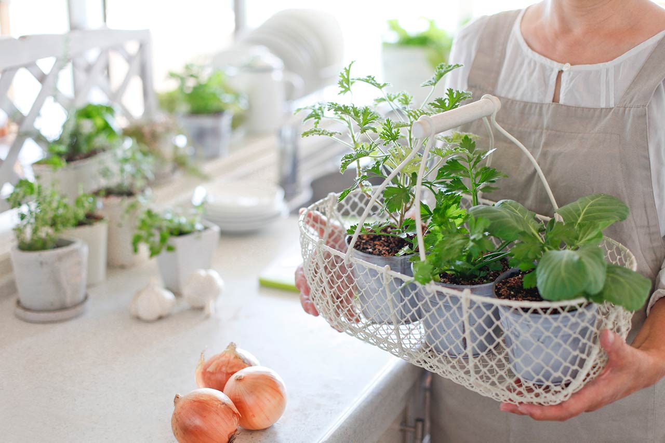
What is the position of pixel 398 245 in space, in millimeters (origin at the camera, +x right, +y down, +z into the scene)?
(78, 29, 777)

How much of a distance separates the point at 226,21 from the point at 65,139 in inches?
62.7

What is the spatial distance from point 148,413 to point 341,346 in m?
0.32

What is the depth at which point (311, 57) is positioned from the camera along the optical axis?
97.8 inches

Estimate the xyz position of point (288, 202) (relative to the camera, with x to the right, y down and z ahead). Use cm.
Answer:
(-13, -6, 189)

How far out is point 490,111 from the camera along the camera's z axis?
677 mm

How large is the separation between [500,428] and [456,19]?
2700 millimetres

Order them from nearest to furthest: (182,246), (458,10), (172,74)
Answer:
(182,246)
(172,74)
(458,10)

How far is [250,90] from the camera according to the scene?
6.71ft

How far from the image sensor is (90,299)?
1.20 m

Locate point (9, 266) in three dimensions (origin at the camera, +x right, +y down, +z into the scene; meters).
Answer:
(-0.59, 0.08, 1.20)

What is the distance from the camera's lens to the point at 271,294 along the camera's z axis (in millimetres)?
1230

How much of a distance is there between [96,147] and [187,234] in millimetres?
310

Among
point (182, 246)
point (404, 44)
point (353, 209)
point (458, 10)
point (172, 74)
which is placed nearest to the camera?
point (182, 246)

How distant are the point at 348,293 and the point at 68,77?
3.92 feet

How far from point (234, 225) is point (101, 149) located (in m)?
0.33

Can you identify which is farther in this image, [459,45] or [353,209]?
[353,209]

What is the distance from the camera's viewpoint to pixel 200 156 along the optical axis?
1.79 meters

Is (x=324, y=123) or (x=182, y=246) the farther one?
(x=324, y=123)

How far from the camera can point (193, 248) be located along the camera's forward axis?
47.6 inches

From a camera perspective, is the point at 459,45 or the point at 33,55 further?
the point at 33,55

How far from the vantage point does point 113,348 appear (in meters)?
1.03

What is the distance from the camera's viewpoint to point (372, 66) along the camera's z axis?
2938 mm
